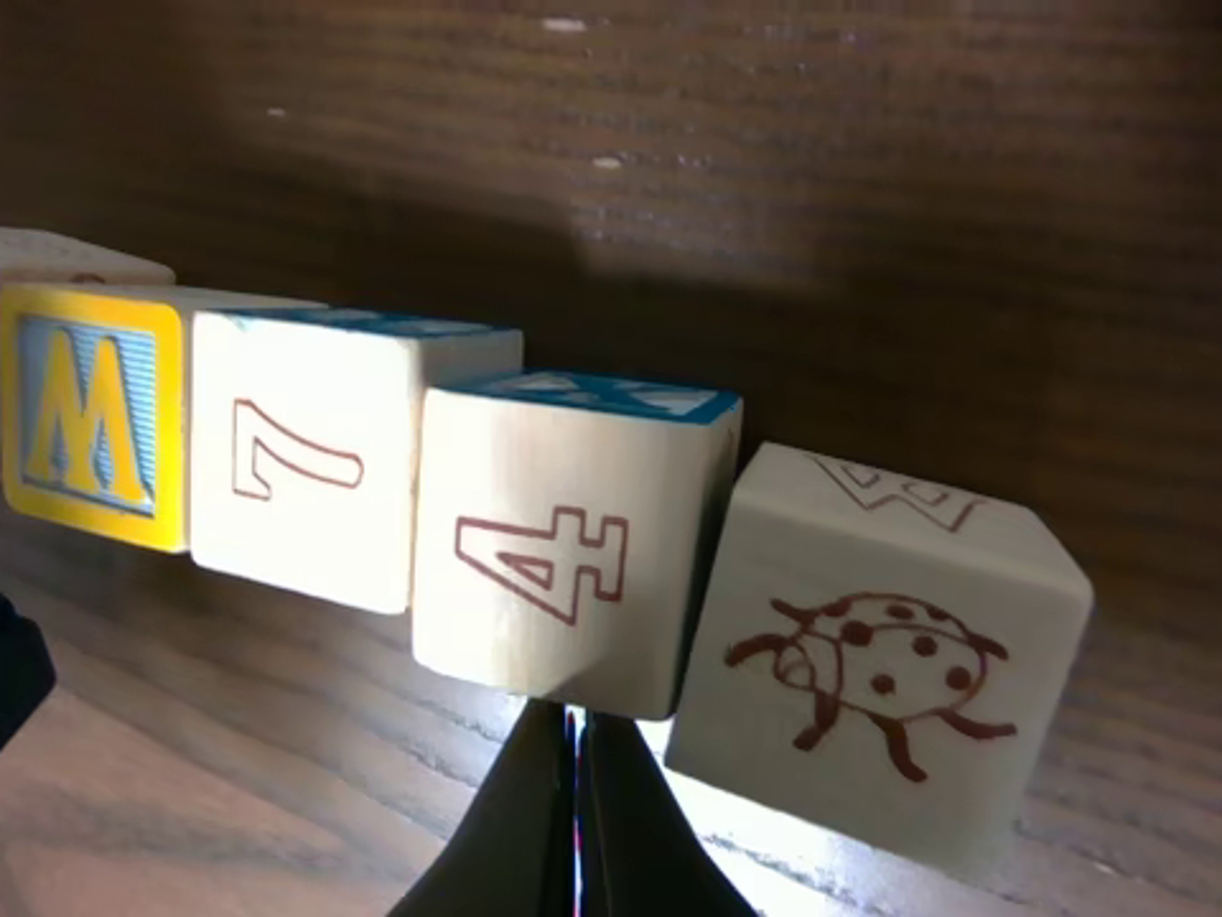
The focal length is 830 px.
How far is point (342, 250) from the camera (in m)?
0.117
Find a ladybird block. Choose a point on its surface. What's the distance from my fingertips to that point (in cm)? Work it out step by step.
Where the fingertips would meet: pixel (558, 758), depth ≈ 9.5 cm
Ladybird block: pixel (899, 602), depth ≈ 6.9 cm
Ahead = object depth - fingertip depth = 6.9 - 9.5 = -2.6 cm
Right of the fingertips ≈ 2.9 cm
Down from the fingertips ≈ -2.3 cm
Distance = sqrt(ahead^2 + right^2 + down^2) = sqrt((-2.6)^2 + 2.9^2 + (-2.3)^2) = 4.5 cm
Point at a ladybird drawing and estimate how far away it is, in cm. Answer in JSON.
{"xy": [887, 661], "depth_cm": 7.0}
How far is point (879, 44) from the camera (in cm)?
9.0
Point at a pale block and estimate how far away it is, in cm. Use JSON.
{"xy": [576, 462], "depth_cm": 7.6}
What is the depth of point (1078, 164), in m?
0.086
